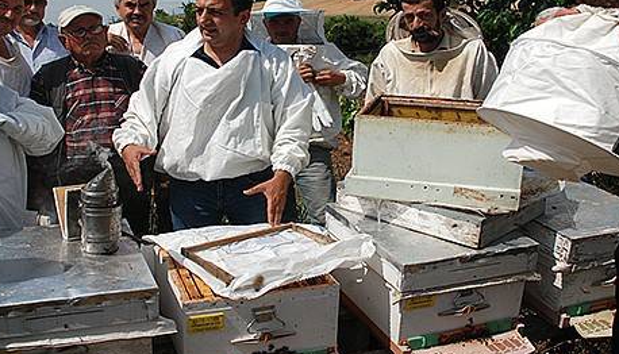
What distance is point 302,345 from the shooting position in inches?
107

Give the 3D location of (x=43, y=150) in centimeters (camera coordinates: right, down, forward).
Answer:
(-120, -12, 319)

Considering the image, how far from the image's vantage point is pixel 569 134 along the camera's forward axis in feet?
6.72

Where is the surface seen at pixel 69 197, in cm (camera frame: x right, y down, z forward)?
(-94, 8, 278)

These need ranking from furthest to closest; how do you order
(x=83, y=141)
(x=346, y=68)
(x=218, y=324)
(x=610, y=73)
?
(x=346, y=68) > (x=83, y=141) > (x=218, y=324) > (x=610, y=73)

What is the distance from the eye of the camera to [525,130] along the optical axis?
2.25 meters

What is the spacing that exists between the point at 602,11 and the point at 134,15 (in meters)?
3.39

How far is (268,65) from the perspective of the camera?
357 centimetres

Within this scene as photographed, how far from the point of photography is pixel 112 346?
7.89ft

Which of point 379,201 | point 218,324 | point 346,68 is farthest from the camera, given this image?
point 346,68

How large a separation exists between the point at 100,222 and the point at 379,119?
1172 mm

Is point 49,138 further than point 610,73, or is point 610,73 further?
point 49,138

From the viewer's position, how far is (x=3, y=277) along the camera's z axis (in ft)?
7.96

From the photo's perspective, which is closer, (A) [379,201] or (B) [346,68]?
(A) [379,201]

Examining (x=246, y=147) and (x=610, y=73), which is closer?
(x=610, y=73)

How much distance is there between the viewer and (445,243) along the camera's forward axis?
294 cm

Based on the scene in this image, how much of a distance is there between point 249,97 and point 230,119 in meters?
0.15

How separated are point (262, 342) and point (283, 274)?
28cm

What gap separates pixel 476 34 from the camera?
4.03 m

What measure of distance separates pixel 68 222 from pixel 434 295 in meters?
1.48

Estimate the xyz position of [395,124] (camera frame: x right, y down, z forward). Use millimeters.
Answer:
(356, -216, 2897)

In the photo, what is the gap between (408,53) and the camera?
4001mm

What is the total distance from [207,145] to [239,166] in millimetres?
193
